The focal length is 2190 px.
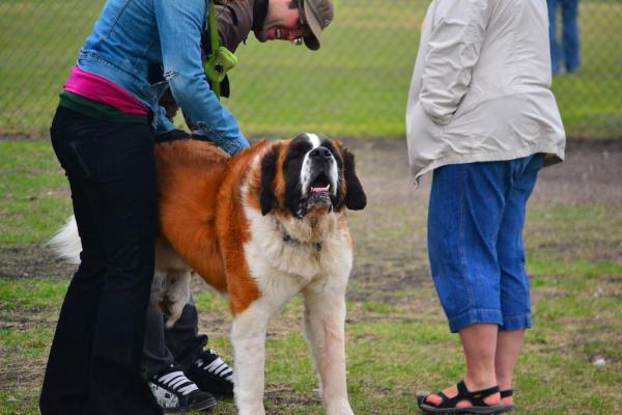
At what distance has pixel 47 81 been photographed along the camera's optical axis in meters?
24.0

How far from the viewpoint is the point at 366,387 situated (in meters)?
12.1

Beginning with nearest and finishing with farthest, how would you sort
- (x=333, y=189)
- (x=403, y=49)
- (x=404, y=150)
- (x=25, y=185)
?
(x=333, y=189) → (x=25, y=185) → (x=404, y=150) → (x=403, y=49)

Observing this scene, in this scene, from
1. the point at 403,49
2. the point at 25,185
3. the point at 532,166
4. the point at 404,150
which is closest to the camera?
the point at 532,166

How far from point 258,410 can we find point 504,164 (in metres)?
1.87

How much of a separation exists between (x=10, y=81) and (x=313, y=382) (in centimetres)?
1194

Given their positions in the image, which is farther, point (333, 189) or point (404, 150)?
point (404, 150)

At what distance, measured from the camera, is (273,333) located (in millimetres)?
13914

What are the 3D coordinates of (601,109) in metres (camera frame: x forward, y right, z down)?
(31.22, 4.14, -1.39)

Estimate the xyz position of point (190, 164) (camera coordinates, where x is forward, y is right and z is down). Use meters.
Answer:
(10.01, -0.55, -0.20)

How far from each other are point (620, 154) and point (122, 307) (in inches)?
705

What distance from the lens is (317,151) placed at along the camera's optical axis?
8.95 m

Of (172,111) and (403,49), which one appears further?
(403,49)

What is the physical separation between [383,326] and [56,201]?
490 centimetres

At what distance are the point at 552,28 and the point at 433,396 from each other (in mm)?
22530

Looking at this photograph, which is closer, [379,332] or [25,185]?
[379,332]

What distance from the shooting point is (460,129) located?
10.5m

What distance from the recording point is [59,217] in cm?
1764

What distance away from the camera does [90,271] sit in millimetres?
9844

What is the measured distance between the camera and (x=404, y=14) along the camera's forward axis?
37.4m

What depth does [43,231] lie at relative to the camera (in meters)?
16.9

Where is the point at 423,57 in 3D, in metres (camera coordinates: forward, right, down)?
(10.57, 0.54, -0.72)

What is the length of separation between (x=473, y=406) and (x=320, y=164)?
236 centimetres
